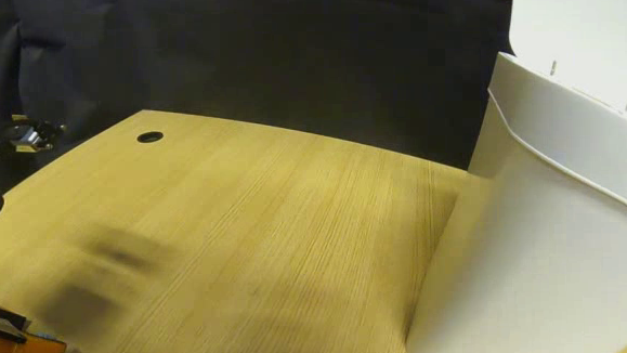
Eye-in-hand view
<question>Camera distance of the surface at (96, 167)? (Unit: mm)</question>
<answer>492 millimetres.</answer>
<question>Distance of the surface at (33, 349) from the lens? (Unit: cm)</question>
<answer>16.4 centimetres.</answer>
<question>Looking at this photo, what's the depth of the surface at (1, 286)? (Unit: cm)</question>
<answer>25.6 centimetres.</answer>
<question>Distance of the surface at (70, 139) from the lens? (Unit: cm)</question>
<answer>61.2 centimetres.</answer>
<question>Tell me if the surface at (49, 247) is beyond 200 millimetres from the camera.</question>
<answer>Yes.</answer>
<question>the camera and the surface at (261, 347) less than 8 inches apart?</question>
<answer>No.</answer>
